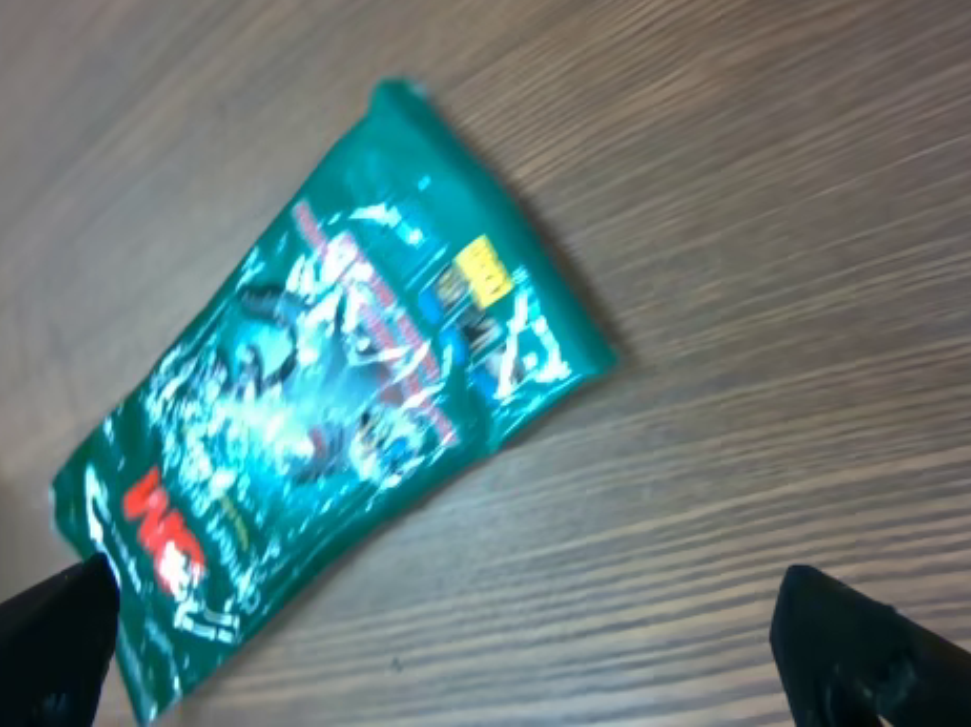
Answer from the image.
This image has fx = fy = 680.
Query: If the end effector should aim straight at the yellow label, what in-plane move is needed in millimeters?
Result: Right 10 mm, up 3 mm.
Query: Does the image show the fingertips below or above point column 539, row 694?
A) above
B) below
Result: A
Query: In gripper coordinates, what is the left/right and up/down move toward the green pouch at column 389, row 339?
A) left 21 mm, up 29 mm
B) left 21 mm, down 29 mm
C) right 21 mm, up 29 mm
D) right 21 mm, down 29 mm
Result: B
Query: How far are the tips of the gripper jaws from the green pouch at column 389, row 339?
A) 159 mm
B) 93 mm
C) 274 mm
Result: A
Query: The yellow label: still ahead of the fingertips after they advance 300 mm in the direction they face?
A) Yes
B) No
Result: B
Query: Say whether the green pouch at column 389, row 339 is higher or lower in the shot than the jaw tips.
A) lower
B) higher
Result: B
